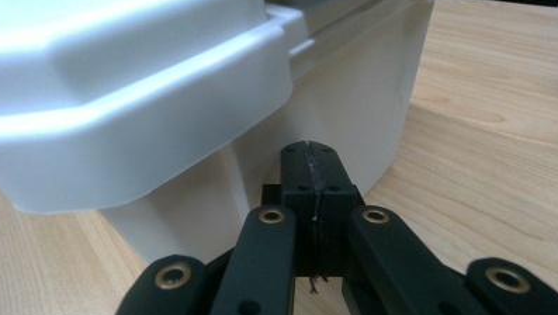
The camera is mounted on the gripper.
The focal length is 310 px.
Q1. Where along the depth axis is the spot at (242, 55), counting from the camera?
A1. Somewhere near 6.4 centimetres.

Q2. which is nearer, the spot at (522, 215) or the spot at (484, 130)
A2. The spot at (522, 215) is nearer.

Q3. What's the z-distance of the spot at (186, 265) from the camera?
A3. That's 6.1 centimetres.

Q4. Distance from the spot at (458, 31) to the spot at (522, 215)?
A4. About 25.7 centimetres.

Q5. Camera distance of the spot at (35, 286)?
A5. Roughly 17.4 centimetres from the viewpoint.

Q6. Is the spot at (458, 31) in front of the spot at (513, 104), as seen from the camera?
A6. No

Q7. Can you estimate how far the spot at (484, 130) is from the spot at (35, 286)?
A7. About 31.1 centimetres, straight-line.

